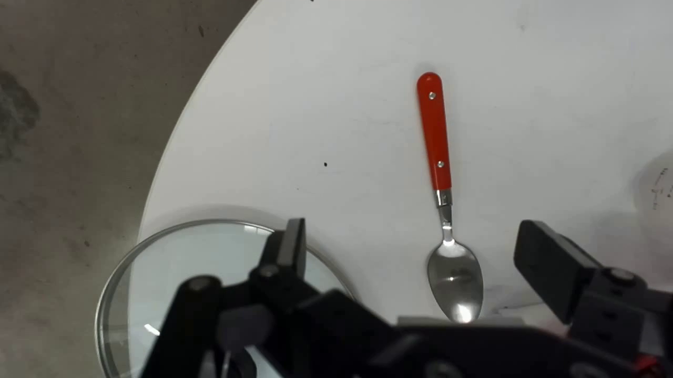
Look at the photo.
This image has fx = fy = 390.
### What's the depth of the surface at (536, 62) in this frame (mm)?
276 mm

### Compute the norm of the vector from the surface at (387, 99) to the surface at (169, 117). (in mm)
934 mm

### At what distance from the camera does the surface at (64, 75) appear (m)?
1.043 m

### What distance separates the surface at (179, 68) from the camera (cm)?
103.2 cm

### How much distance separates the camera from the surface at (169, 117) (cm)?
106.5 cm

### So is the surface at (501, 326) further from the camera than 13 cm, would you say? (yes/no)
no

